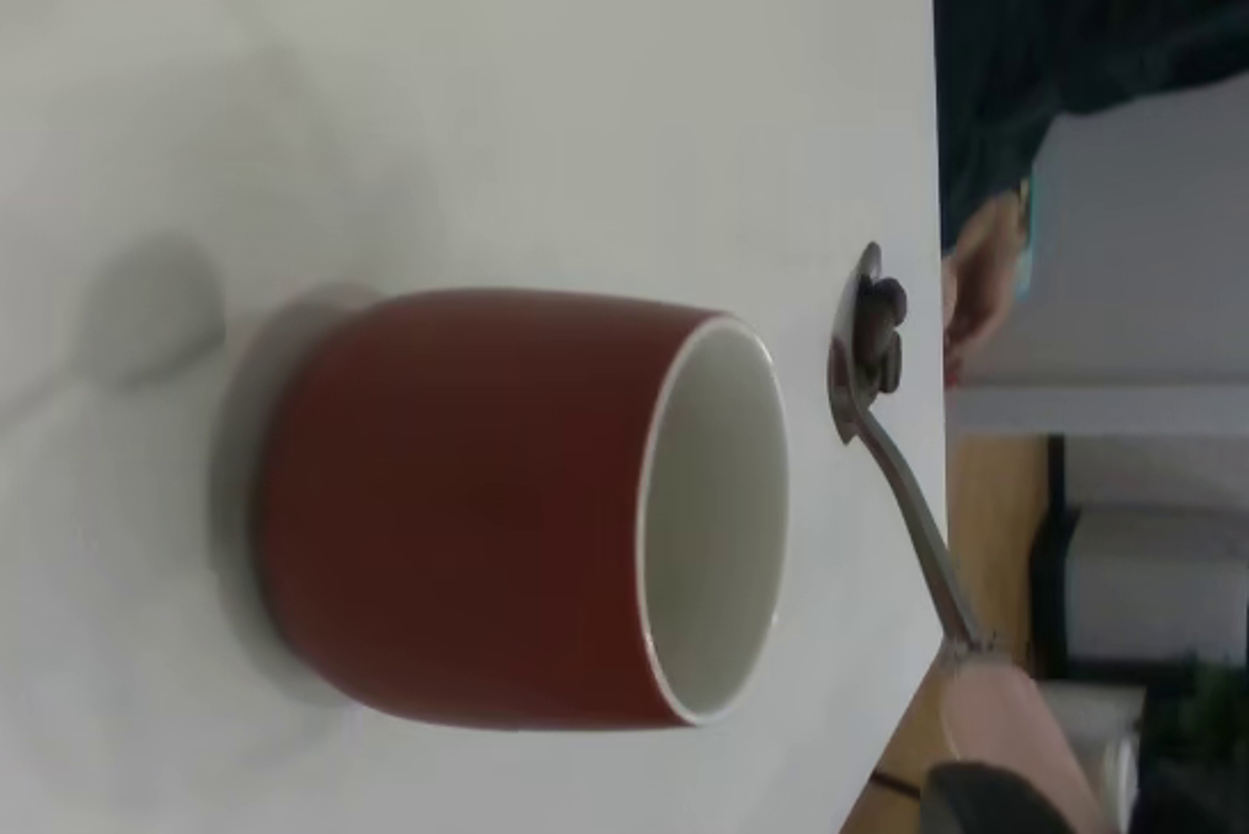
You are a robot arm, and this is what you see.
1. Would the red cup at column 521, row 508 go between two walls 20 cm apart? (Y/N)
Y
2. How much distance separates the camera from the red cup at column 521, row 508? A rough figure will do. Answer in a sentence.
Seen from the camera, the red cup at column 521, row 508 lies at a depth of 0.24 m.
